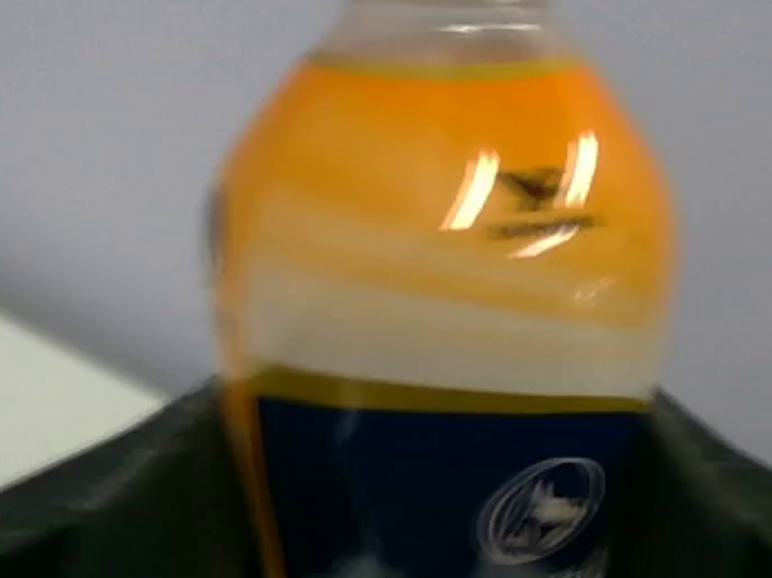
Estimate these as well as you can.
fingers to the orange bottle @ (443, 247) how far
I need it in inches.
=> Roughly 2 inches.
